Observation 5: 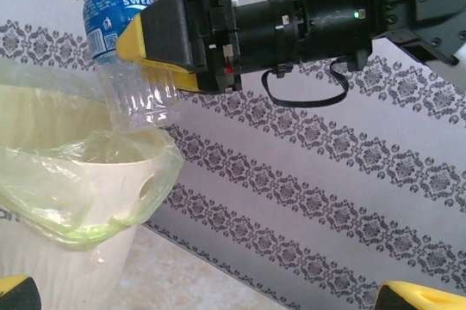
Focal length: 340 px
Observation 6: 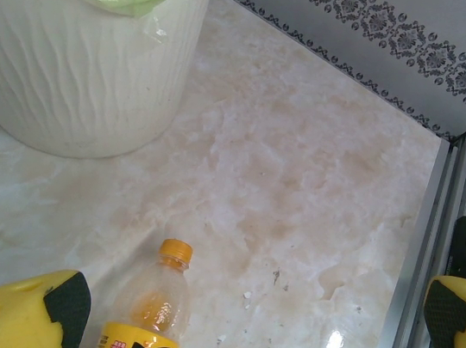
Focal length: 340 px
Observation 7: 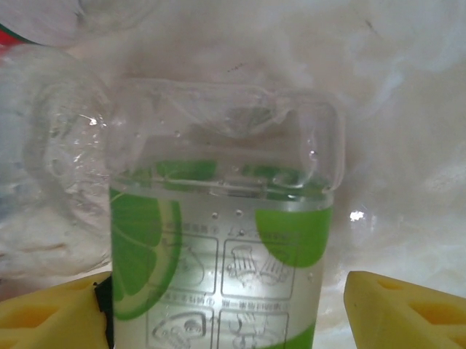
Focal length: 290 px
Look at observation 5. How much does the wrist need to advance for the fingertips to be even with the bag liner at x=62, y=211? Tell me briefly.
Approximately 19.9 cm.
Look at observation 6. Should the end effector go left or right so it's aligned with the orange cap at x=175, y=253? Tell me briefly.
From what I can see, left.
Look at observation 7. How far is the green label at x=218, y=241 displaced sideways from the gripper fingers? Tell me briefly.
Approximately 0.4 cm to the left.
